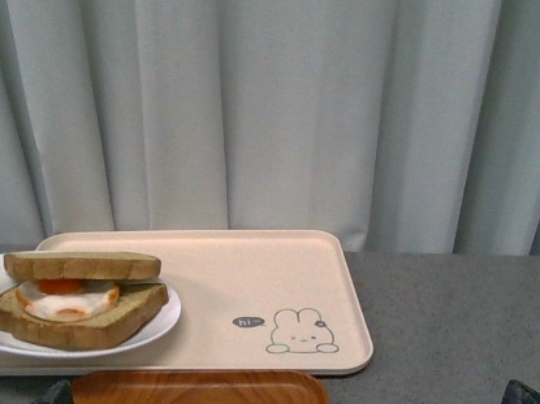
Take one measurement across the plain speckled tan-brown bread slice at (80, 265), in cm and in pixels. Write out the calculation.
Actual size ≈ 14.1 cm
Edges: (4, 266), (160, 264)
Size in pixels = √((160 − 4)² + (266 − 264)²) = 156 px
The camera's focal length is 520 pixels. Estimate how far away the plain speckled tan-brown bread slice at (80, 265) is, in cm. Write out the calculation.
Depth = focal length × actual size / size in pixels = 520 × 14.1 / 156 = 47.0 cm
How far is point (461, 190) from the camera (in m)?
0.620
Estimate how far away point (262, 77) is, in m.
0.566
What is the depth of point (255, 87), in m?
0.573
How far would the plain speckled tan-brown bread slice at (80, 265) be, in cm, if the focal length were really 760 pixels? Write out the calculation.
Depth = focal length × actual size / size in pixels = 760 × 14.1 / 156 = 68.7 cm
